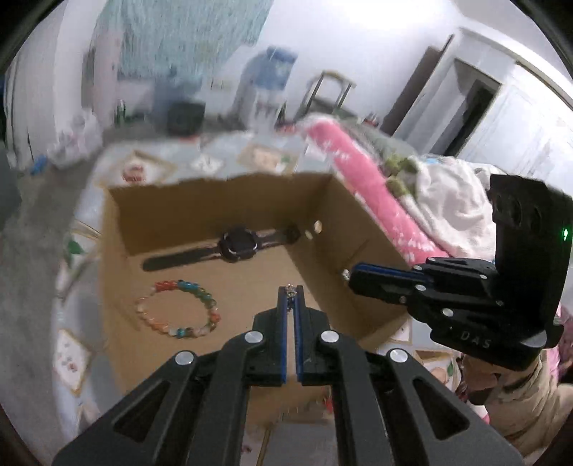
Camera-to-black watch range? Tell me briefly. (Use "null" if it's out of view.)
Roughly 27.5 centimeters.
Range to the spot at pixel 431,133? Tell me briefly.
Roughly 228.1 centimeters from the viewpoint.
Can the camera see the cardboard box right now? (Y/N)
Y.
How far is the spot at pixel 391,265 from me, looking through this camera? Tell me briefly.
It's roughly 24.2 centimeters from the lens.
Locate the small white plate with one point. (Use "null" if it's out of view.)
null
